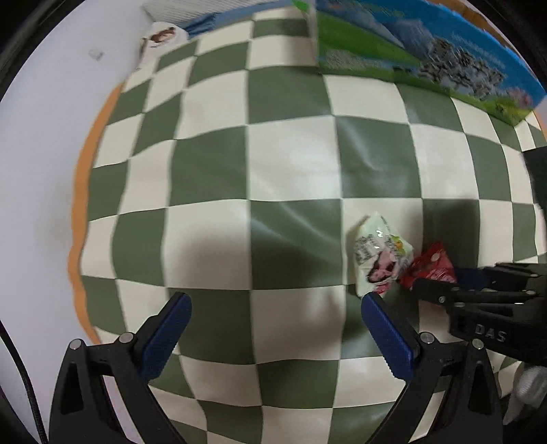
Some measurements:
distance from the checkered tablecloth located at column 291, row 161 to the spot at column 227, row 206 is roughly 6.6 centimeters
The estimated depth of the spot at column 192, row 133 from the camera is 18.6 centimeters.
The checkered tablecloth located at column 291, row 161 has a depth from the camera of 16.9 centimeters.
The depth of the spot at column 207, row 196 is 17.8 centimeters.
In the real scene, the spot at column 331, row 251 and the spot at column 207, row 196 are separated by 11.5 centimeters, point to point.
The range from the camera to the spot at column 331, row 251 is 16.4 centimeters.
